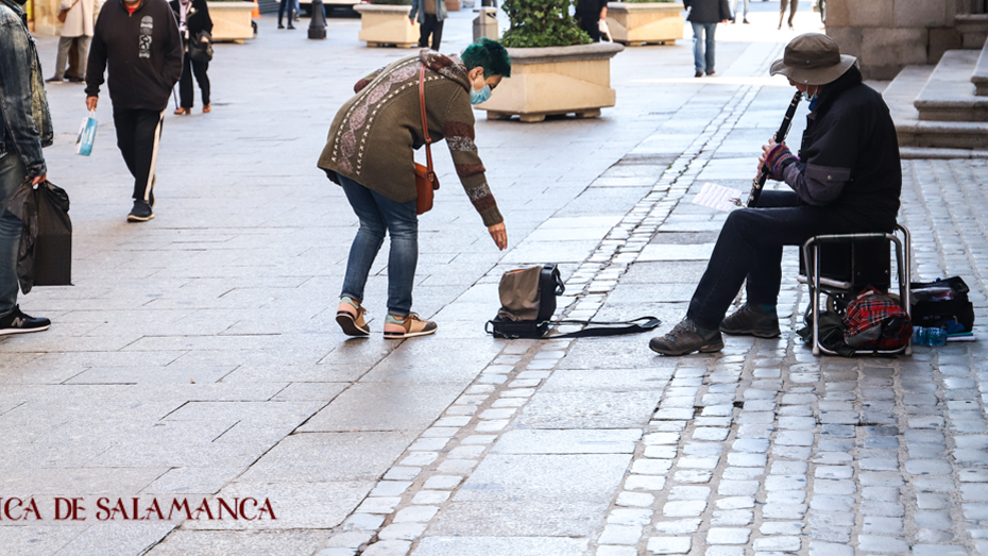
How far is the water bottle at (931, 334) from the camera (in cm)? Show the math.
Endpoints: (911, 335), (947, 337)
Actual size ≈ 15.3 cm
Size in the image = √((947 - 911)² + (337 - 335)²) = 36 px
Focal length ≈ 1540 px
Depth = focal length × actual size / size in the image = 1540 × 15.3 / 36 = 654.5 cm
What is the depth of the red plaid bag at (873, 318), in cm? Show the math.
Endpoints: (843, 321), (910, 321)
Actual size ≈ 27.7 cm
Size in the image = 910 - 843 = 67 px
Depth = focal length × actual size / size in the image = 1540 × 27.7 / 67 = 636.7 cm
